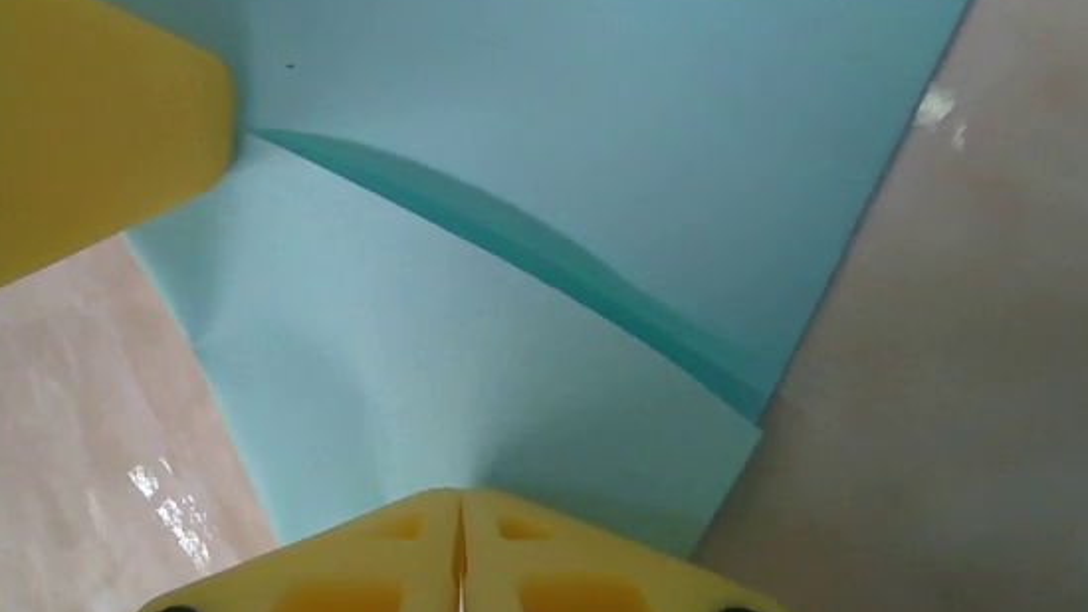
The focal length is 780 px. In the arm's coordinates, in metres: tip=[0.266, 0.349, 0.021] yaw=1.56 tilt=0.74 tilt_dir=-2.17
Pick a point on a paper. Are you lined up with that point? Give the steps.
Paper: at (387, 363)
Spot straight below the gripper: (519, 494)
Gap right in the image: about -0.022 m
Gap up in the image: about 0.015 m
Image right, in the arm's axes = (cos(yaw), sin(yaw)) = (cos(1.56), sin(1.56)) = (0.011, 1.000)
Image up, in the arm's axes = (-sin(yaw), cos(yaw)) = (-1.000, 0.011)
Move = gap right * image right + gap up * image up = -0.022 * (0.011, 1.000) + 0.015 * (-1.000, 0.011) = (-0.015, -0.022) m
Target = tip + move = (0.266, 0.349) + (-0.015, -0.022) = (0.251, 0.327) m
Length of the move = sqrt((-0.015)^2 + (-0.022)^2) = 0.027 m
Lined up (within 0.02 m)? 0.027 >= 0.02, so no
